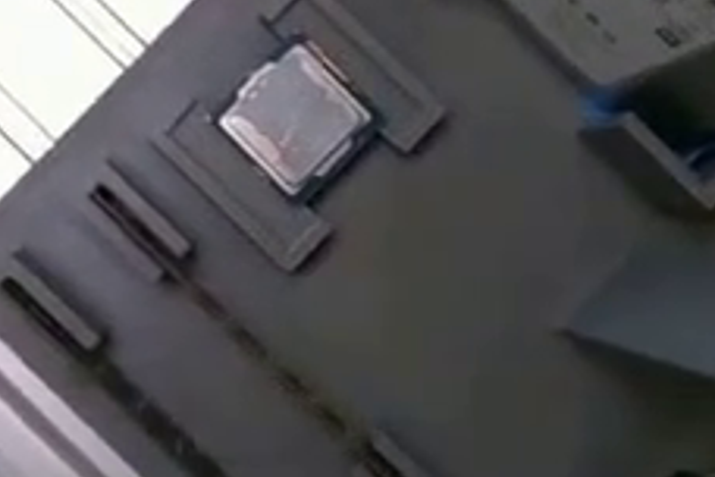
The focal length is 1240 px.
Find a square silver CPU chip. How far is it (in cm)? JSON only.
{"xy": [293, 114], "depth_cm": 35.0}
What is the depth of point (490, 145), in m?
0.360
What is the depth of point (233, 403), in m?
0.362
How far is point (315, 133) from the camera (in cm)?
35.0
